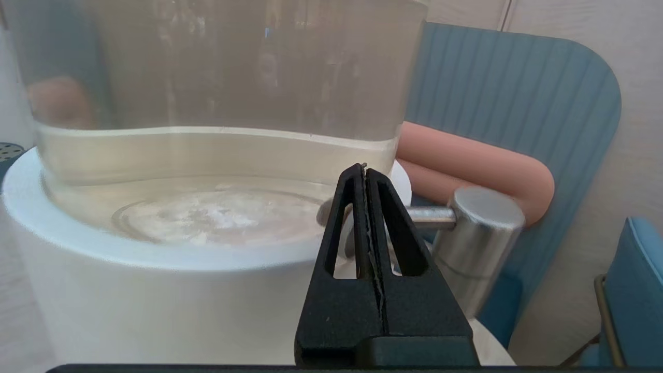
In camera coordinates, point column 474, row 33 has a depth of 88.3 cm.
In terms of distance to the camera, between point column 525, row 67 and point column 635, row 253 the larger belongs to point column 525, row 67.
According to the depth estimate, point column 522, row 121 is 88.1 cm from the camera.
